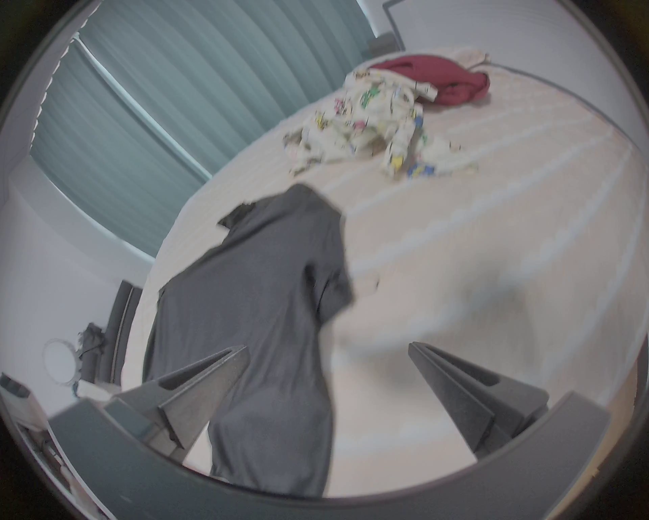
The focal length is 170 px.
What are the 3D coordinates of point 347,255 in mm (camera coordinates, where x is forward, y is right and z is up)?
(190, 26, 5)

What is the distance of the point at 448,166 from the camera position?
173 millimetres

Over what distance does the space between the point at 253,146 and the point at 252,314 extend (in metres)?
1.032

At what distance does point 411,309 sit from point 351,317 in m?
0.054

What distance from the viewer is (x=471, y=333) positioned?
10.1cm

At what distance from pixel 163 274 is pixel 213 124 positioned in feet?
3.992

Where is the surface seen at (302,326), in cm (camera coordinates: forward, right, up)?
(16.8, -2.1, -6.6)

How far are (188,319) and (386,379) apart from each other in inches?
14.04

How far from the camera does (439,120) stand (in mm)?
237

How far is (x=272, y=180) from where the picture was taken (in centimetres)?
39.7

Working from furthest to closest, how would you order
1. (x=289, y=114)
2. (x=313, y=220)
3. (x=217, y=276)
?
(x=289, y=114), (x=217, y=276), (x=313, y=220)

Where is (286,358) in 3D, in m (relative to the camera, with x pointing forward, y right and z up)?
(0.159, -0.037, -0.097)

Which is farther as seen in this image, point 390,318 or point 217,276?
point 217,276

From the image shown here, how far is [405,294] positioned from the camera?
0.142 metres

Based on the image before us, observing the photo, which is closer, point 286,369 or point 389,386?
point 389,386

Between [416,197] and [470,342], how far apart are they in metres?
0.157

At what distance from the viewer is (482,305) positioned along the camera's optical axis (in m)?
0.105

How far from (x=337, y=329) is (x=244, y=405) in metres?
0.140

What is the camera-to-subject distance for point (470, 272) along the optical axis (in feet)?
0.396

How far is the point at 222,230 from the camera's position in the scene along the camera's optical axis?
0.403m

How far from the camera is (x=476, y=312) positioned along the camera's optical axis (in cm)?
10.6

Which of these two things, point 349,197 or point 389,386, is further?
point 349,197

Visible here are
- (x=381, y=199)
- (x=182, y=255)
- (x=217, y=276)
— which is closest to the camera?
(x=381, y=199)
